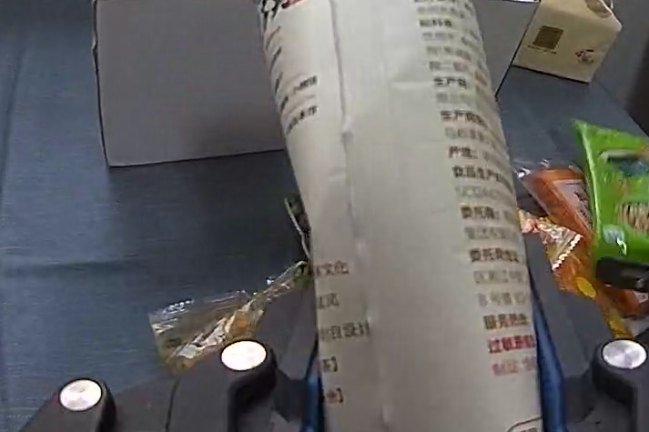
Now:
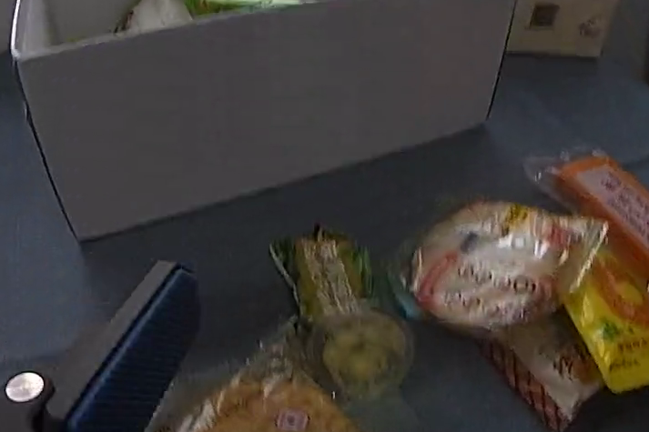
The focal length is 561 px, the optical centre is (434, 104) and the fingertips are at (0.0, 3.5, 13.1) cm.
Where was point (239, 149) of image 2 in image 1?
[271, 110]
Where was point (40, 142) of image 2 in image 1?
[99, 75]
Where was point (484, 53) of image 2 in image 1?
[494, 64]
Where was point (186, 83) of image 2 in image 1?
[242, 47]
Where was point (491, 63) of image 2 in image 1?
[498, 73]
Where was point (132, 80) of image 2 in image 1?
[197, 37]
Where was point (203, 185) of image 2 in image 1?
[231, 136]
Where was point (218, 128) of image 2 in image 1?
[258, 89]
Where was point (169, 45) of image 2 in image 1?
[235, 9]
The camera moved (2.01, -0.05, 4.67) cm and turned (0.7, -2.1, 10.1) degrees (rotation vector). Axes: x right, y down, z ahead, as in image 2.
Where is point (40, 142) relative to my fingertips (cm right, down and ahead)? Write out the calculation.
Match in image 1: (99, 75)
Lens distortion: too large to triangulate
Estimated depth ≈ 21.8 cm
Right of the camera ≈ -18.8 cm
Down from the camera ≈ 1.8 cm
Offset = (right, down, depth) − fingertips = (-18.8, 1.8, 21.8) − (0.0, 3.5, 13.1) = (-18.8, -1.7, 8.7) cm
Between the fingers? no
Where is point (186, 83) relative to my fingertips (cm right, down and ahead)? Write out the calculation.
Match in image 1: (242, 47)
Lens distortion: too large to triangulate
Estimated depth ≈ 25.0 cm
Right of the camera ≈ -11.9 cm
Down from the camera ≈ -1.0 cm
Offset = (right, down, depth) − fingertips = (-11.9, -1.0, 25.0) − (0.0, 3.5, 13.1) = (-11.9, -4.5, 11.9) cm
Between the fingers? no
